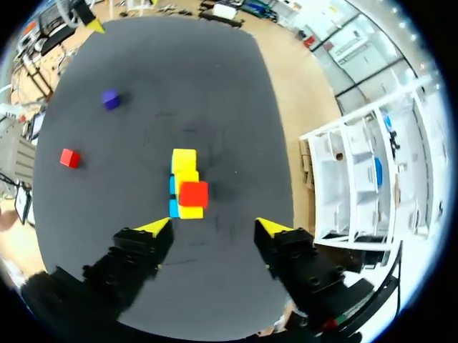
Compared with panning right, does panning the camera left carry less or more chance of the purple cube located at [111, 101] blocking the middle of the view? Answer in JSON. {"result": "more"}
From the viewpoint of someone looking back toward the camera, is the placed red cube located at [193, 192] left of the purple cube located at [111, 101]? Answer in JSON. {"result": "yes"}
